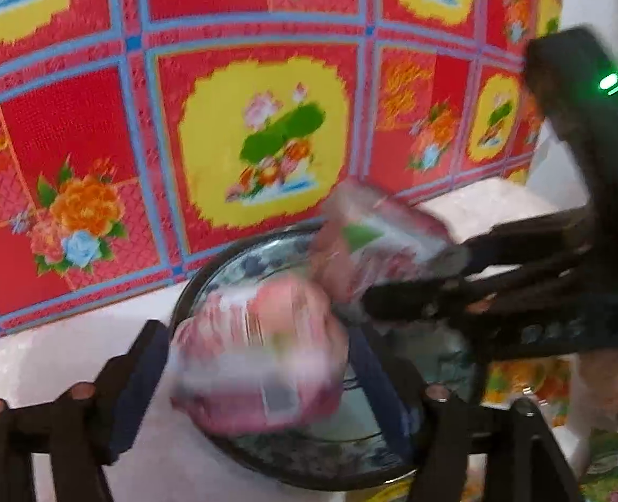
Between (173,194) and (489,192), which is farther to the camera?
(489,192)

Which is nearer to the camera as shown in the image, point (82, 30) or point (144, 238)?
point (82, 30)

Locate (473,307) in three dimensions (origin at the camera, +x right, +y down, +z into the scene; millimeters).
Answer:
(57, 19, 100)

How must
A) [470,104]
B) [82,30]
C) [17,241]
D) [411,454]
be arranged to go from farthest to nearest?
[470,104] → [17,241] → [82,30] → [411,454]

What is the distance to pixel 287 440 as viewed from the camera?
126 mm

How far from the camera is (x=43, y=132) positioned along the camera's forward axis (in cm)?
11.1

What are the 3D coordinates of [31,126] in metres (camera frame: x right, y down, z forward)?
(-0.130, -0.060, 0.105)

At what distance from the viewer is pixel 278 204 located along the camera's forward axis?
8.75 inches

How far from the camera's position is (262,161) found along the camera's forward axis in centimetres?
19.5

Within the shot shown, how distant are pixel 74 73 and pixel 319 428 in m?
0.201

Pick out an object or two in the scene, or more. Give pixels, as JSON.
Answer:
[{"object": "peach pouch", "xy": [255, 356]}]

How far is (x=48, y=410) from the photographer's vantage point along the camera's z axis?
56 mm

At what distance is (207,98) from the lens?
0.152 meters

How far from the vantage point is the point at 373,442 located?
129 mm

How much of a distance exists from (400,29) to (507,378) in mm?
231

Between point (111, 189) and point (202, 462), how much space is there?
147 millimetres

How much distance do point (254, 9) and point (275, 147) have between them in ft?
0.284

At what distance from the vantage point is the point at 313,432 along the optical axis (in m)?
0.132
